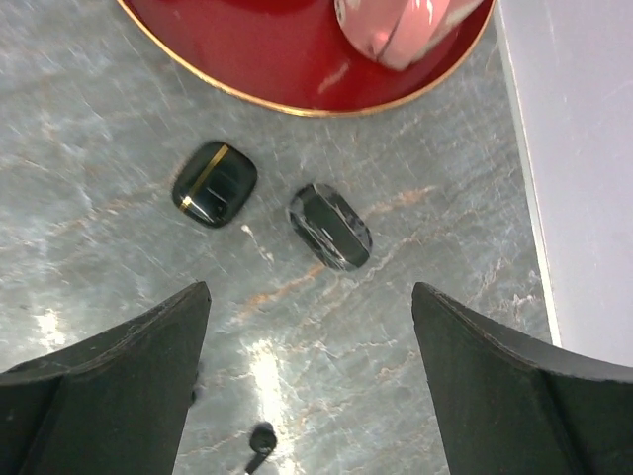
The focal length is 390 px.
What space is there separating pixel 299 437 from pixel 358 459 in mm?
47

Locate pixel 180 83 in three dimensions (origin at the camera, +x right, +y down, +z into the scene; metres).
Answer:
(-0.091, -0.105, 0.260)

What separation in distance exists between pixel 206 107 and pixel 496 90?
0.24 m

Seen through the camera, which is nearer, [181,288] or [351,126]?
[181,288]

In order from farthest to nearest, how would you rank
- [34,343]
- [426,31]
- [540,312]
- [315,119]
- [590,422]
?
[540,312] > [315,119] > [34,343] > [426,31] > [590,422]

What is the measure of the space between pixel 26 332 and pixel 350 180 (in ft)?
0.75

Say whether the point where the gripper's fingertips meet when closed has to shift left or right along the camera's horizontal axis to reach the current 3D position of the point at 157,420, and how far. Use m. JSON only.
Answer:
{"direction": "left", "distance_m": 0.040}

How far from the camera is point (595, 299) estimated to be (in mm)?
310

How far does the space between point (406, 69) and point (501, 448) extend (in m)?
0.27

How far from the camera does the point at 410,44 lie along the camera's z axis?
0.646ft

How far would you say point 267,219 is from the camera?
10.58 inches

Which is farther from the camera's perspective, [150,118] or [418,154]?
[418,154]

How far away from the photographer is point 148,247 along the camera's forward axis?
24.9 centimetres

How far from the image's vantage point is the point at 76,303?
0.24 m

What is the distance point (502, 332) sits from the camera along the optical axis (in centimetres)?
9.5

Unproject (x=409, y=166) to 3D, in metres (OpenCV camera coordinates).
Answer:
(0.073, -0.055, 0.298)

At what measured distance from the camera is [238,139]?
267 millimetres

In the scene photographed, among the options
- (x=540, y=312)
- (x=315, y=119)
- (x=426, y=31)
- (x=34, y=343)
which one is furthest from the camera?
(x=540, y=312)

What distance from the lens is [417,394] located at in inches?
11.31

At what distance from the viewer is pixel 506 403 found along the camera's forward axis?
0.257 feet

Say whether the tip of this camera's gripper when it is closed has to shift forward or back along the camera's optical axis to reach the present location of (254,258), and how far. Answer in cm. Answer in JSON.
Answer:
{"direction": "forward", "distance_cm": 11.6}

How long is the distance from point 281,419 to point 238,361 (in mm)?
49

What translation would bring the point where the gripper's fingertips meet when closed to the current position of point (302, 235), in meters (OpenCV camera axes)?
(-0.006, -0.023, 0.110)

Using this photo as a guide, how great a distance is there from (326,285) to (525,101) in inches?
9.38

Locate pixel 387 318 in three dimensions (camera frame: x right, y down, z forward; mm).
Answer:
(53, 59, 285)

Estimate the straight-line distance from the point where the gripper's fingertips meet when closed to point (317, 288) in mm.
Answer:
126

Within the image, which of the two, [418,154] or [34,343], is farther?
[418,154]
